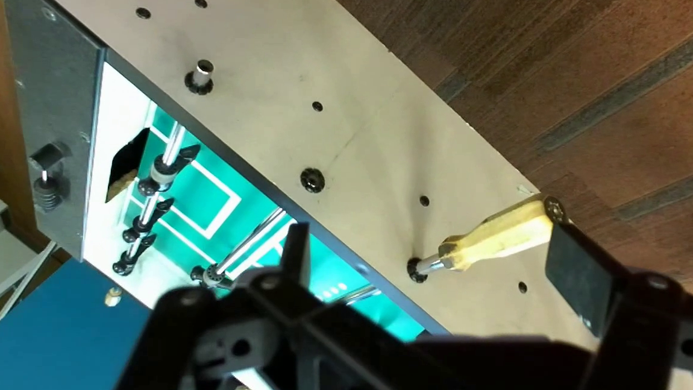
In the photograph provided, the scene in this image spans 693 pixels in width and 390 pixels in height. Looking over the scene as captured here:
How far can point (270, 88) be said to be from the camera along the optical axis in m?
0.480

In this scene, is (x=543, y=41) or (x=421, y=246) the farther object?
(x=543, y=41)

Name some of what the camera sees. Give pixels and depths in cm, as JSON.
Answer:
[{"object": "metal rod", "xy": [431, 264], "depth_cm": 45.7}, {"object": "foosball table", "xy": [376, 169], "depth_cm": 50.8}]

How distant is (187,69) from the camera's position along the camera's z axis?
439 millimetres

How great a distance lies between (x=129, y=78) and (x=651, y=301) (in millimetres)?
448

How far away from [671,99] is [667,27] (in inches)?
6.62

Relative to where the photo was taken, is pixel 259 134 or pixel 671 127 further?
pixel 671 127

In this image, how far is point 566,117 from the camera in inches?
44.04

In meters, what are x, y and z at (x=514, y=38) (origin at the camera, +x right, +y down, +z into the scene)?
(0.399, -0.371, 1.045)

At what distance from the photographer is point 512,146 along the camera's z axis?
1.248 metres

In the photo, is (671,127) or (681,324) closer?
(681,324)

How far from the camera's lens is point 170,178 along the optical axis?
1.935 feet

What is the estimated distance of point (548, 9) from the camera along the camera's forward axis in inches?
38.22

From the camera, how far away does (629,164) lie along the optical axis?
1.131 meters

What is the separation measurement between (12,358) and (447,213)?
168.4cm

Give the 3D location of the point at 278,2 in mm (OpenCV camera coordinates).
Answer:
(-84, -236, 538)

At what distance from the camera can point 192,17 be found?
1.528 ft

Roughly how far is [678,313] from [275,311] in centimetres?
9.5
